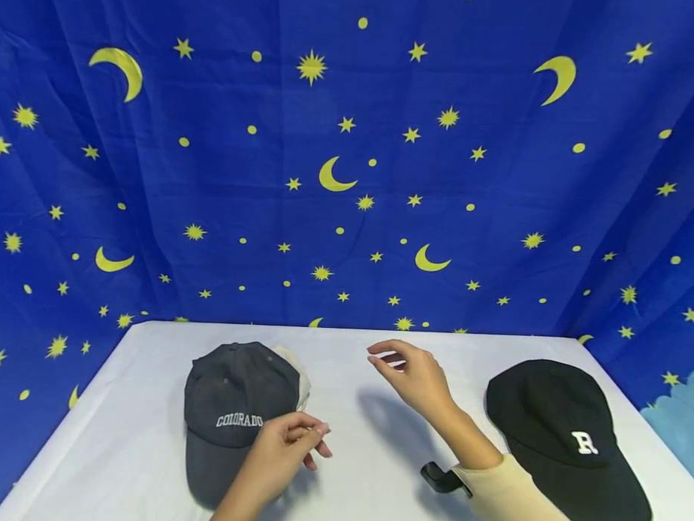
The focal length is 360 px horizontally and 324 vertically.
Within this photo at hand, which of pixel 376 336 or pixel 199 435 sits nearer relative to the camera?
pixel 199 435

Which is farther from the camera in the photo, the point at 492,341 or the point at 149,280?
the point at 492,341

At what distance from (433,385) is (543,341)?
0.443m

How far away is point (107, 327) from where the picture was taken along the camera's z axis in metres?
0.676

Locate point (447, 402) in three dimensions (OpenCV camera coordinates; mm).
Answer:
(132, 211, 490)

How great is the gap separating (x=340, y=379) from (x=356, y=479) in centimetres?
20.3

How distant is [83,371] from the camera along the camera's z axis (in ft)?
1.945

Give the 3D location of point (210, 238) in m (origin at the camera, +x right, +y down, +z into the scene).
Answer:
(-0.262, -0.047, 0.655)

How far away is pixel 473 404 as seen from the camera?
0.653 m

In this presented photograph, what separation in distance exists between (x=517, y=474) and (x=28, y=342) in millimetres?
657

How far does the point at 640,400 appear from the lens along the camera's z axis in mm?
701

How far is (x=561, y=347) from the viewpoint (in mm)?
799

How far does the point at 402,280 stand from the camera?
2.487ft

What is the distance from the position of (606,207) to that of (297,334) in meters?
0.635

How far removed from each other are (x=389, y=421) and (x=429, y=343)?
225 mm

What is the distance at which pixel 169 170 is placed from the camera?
56.1 centimetres

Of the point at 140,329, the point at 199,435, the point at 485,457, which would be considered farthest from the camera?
the point at 140,329

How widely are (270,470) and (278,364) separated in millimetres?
188

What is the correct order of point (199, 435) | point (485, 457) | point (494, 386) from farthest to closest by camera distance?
point (494, 386)
point (199, 435)
point (485, 457)

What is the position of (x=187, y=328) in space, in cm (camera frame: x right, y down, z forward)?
(-36.2, 17.0, 77.0)

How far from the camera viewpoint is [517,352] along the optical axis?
0.777 m

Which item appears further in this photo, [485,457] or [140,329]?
[140,329]

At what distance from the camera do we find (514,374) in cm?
64.0
